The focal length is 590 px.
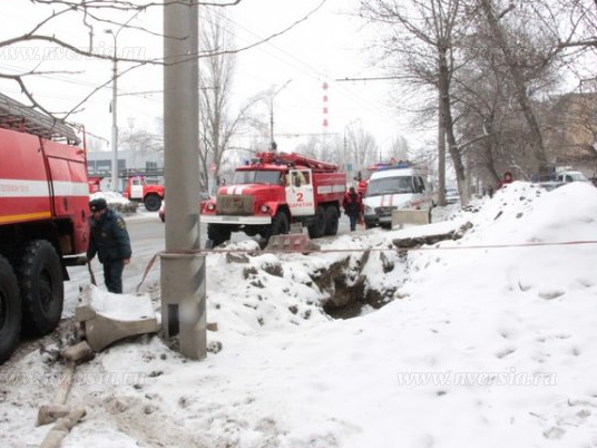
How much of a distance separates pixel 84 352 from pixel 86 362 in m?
0.10

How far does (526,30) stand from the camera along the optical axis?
8847mm

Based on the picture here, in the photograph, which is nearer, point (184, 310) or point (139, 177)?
point (184, 310)

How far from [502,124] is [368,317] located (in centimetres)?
1712

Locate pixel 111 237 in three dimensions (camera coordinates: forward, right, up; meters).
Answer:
(7.93, -2.52, -0.19)

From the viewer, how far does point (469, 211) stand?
16.0 metres

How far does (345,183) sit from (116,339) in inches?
681

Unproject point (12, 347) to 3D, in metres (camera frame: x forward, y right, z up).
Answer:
(5.54, -2.71, -1.17)

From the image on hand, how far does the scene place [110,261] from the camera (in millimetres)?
7982

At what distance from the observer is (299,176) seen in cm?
1702

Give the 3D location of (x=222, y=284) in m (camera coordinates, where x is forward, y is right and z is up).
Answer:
(8.17, -1.05, -0.84)

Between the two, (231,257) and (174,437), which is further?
(231,257)

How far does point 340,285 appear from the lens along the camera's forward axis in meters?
11.3

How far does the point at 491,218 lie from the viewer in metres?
11.3

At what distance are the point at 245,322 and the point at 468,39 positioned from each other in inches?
211

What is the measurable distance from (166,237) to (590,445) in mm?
3864

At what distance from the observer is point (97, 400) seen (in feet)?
14.8

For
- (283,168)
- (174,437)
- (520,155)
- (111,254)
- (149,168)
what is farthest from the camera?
(149,168)

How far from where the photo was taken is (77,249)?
293 inches

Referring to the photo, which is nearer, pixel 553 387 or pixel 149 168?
pixel 553 387

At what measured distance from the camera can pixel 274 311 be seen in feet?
25.5

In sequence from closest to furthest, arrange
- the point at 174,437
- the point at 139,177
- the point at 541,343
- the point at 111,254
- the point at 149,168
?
the point at 174,437, the point at 541,343, the point at 111,254, the point at 139,177, the point at 149,168

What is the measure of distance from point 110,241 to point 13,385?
3.29 meters
